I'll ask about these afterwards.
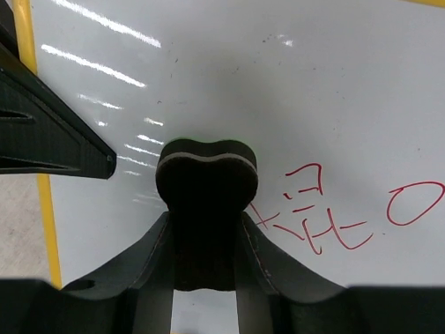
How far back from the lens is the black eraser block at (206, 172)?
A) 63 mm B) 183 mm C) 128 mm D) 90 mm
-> C) 128 mm
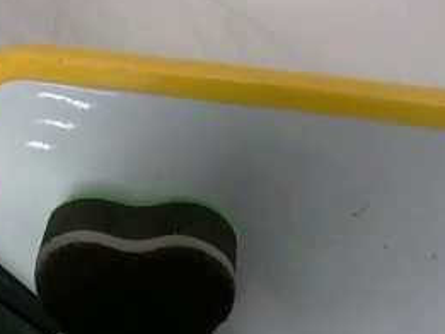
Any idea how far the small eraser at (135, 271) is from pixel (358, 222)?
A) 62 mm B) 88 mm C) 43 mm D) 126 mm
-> C) 43 mm
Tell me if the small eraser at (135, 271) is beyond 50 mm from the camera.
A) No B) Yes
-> B) Yes
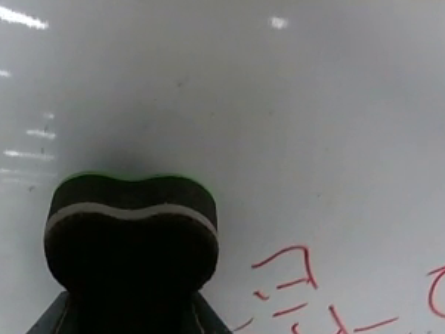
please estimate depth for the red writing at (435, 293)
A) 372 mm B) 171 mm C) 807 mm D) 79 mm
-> B) 171 mm
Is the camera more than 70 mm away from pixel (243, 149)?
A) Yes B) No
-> A) Yes
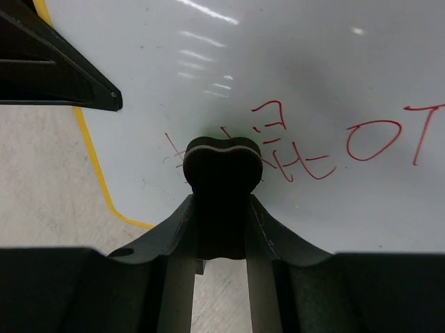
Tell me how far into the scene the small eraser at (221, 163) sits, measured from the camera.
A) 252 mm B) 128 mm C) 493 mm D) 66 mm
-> B) 128 mm
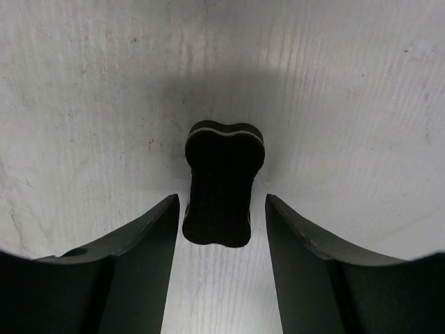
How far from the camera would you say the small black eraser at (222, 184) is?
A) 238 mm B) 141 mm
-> B) 141 mm
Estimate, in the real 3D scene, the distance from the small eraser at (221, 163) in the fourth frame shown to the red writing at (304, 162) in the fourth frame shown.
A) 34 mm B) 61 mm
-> B) 61 mm
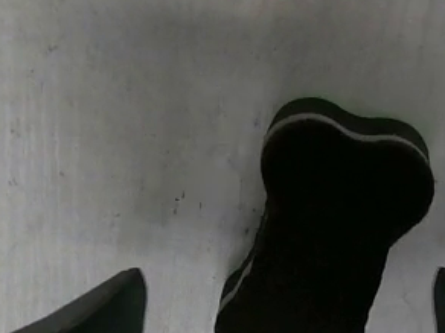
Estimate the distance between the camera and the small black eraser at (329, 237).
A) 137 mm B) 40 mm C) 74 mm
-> A) 137 mm
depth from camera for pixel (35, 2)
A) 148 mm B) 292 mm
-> A) 148 mm
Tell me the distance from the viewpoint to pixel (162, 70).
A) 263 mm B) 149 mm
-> B) 149 mm
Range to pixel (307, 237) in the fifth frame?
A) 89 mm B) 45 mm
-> A) 89 mm
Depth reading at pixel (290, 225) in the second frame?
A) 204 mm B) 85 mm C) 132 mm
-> C) 132 mm
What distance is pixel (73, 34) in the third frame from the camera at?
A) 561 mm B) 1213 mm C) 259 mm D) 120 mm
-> D) 120 mm
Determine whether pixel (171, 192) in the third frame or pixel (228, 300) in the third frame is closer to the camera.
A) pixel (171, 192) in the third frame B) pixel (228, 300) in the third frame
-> A) pixel (171, 192) in the third frame
